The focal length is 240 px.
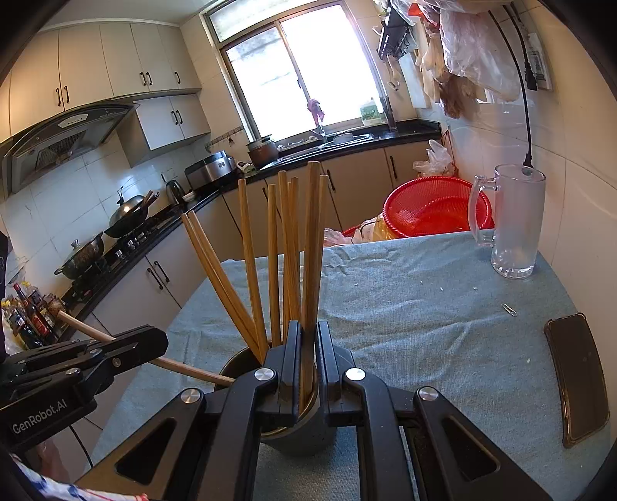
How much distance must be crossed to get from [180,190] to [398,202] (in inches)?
61.21

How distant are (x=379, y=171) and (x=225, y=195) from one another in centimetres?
99.3

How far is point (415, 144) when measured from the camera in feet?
3.328

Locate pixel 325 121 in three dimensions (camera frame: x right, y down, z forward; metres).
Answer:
(0.166, -1.122, 1.590)

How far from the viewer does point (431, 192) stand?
69.9cm

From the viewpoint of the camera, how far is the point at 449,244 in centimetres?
35.1

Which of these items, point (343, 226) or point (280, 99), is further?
point (280, 99)

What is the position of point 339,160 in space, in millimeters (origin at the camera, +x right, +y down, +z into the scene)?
(190, -574, 1191)

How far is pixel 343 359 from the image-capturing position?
0.090 m

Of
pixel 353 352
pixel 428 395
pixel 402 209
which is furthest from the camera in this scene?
pixel 402 209

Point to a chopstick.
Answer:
(181, 366)

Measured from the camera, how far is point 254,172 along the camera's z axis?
1471 millimetres

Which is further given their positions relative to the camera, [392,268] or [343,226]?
[343,226]

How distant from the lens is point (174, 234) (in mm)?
1110

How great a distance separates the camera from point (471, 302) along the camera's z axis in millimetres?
249

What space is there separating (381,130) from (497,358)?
1.620 metres

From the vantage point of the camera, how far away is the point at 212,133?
5.709ft

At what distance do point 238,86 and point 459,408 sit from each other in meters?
2.261
